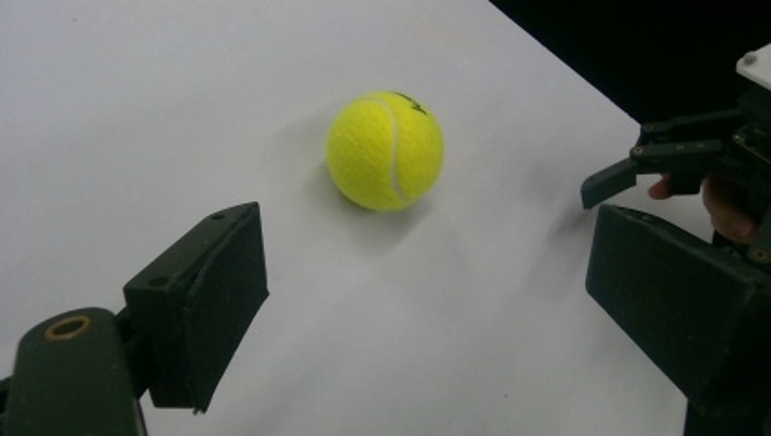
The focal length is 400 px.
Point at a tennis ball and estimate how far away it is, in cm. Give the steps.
Location: (384, 142)
Opposite edges: (384, 91), (384, 209)
Size in pixels = 209 − 91 = 118 px
Real size ≈ 6.2 cm
Depth = focal length × real size / size in pixels = 400 × 6.2 / 118 = 21.0 cm
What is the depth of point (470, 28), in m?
0.394
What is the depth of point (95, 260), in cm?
17.7
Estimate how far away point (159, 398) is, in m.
0.069
